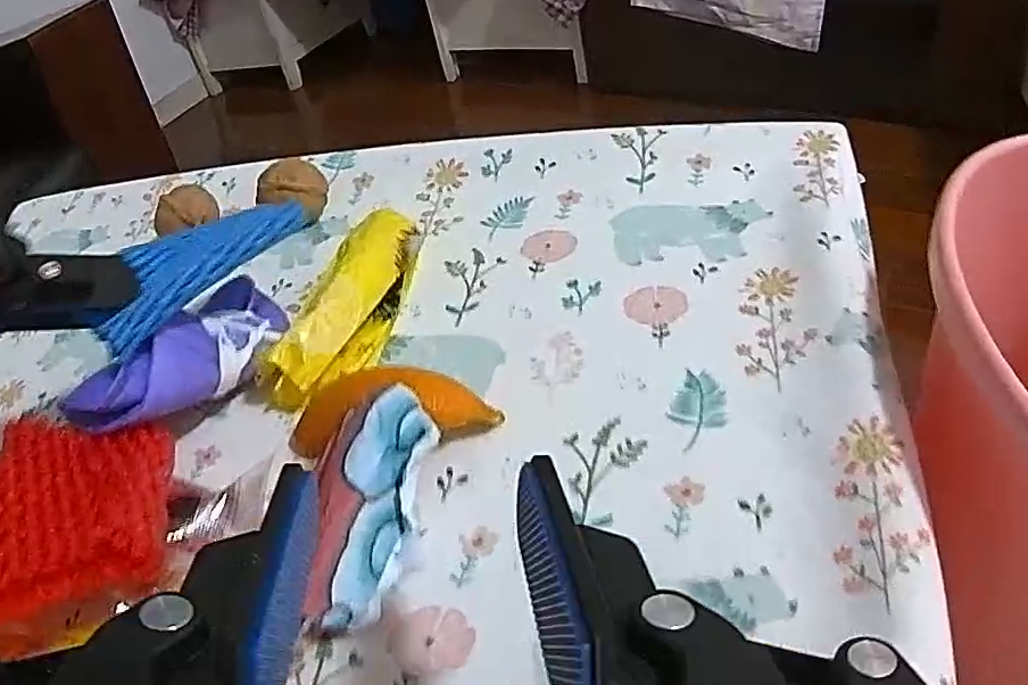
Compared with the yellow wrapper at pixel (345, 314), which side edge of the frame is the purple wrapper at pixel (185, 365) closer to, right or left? Left.
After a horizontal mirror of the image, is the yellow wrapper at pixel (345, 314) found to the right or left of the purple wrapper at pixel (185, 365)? Left.
